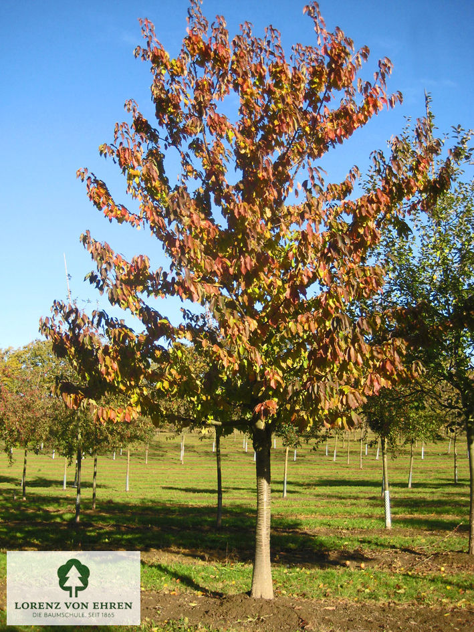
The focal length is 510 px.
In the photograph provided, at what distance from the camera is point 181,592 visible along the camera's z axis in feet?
30.2

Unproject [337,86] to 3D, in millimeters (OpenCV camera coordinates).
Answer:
(1691, -3842, 8516)

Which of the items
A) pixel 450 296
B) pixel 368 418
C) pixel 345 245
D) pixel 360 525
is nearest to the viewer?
pixel 345 245

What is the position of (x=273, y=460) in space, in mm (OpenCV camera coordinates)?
(4337, 17348, 61062)

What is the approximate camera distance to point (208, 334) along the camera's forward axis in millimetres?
8133

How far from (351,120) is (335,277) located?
2.98 m

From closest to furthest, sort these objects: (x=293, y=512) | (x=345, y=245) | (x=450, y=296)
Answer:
(x=345, y=245) → (x=450, y=296) → (x=293, y=512)

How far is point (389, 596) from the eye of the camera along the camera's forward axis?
9094 millimetres

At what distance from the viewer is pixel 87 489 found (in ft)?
107

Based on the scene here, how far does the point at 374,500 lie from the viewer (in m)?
26.7

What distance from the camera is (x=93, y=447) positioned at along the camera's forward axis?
74.4 ft

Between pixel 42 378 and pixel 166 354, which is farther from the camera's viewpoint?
pixel 42 378

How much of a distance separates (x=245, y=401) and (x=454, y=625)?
4.51 metres

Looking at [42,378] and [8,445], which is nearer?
[8,445]

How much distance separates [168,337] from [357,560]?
328 inches

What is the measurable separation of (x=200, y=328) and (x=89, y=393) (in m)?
2.02

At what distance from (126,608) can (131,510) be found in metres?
15.8

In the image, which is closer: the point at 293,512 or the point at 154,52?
the point at 154,52

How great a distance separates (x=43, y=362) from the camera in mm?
58125

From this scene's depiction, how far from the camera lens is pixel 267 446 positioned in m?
8.75

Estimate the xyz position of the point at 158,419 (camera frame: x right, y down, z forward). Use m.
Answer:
(-1.24, 1.65, 8.09)

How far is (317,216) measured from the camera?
790 cm

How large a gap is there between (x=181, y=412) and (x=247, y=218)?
13.2ft
